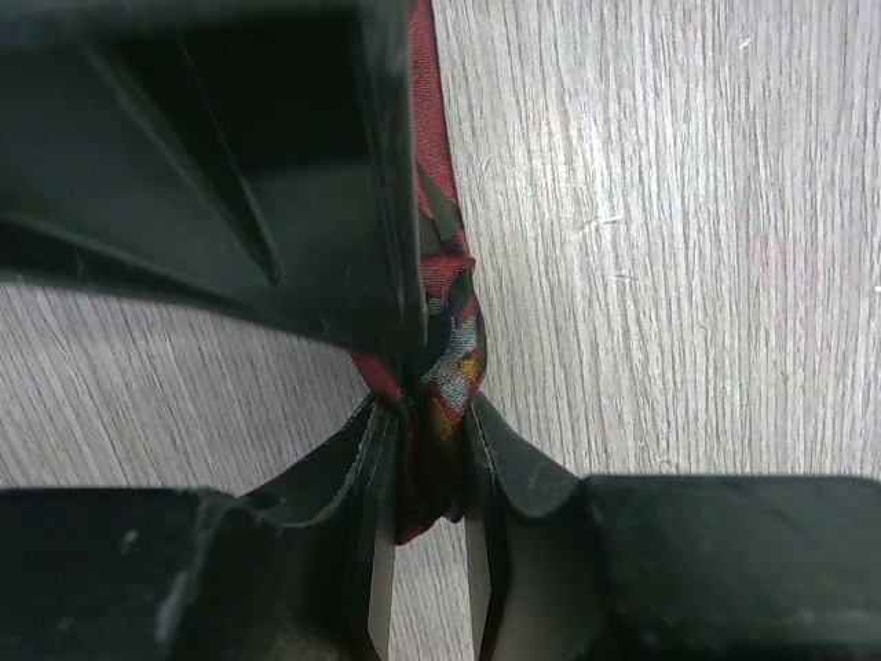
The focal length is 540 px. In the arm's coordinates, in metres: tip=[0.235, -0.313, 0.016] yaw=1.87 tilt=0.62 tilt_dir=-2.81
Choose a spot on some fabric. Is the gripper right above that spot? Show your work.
Fabric: at (430, 386)
Where the gripper would land: (429, 399)
Gap right in the picture: about 0.001 m
Gap up in the picture: about 0.016 m
Picture right, in the arm's axes = (cos(yaw), sin(yaw)) = (cos(1.87), sin(1.87)) = (-0.295, 0.956)
Picture up, in the arm's axes = (-sin(yaw), cos(yaw)) = (-0.956, -0.295)
Move = gap right * picture right + gap up * picture up = 0.001 * (-0.295, 0.956) + 0.016 * (-0.956, -0.295) = (-0.016, -0.004) m
New position = tip + move = (0.235, -0.313) + (-0.016, -0.004) = (0.219, -0.317) m
Distance to move = sqrt((-0.016)^2 + (-0.004)^2) = 0.016 m
Lined up (within 0.02 m)? 0.016 < 0.02, so yes
